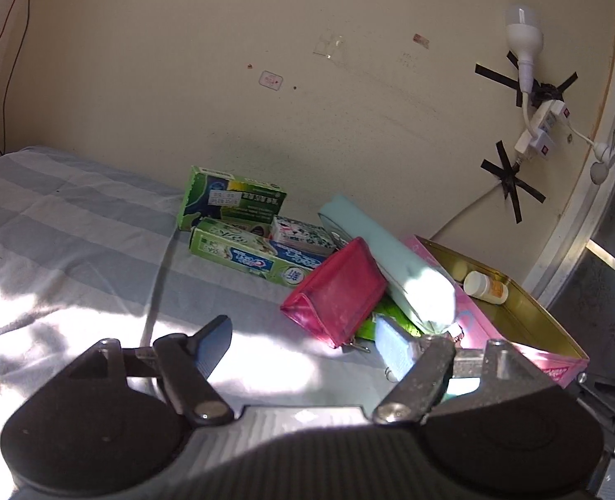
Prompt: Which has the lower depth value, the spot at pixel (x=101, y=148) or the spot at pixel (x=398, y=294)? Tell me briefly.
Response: The spot at pixel (x=398, y=294) is nearer.

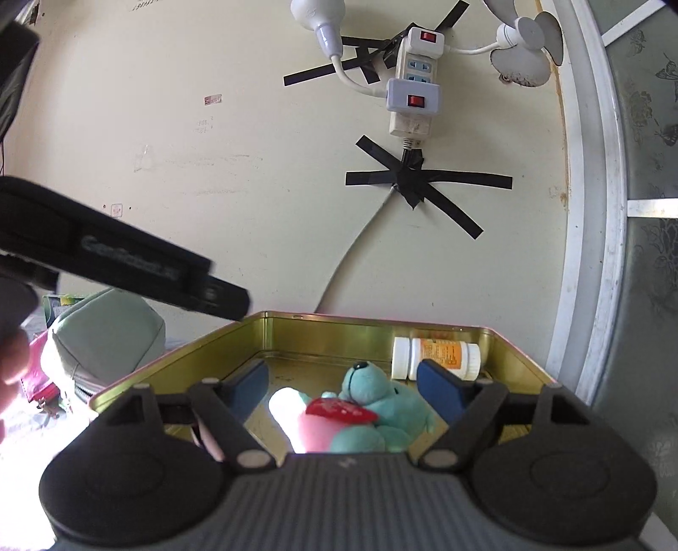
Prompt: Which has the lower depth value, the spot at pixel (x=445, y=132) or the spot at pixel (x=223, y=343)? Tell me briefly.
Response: The spot at pixel (x=223, y=343) is nearer.

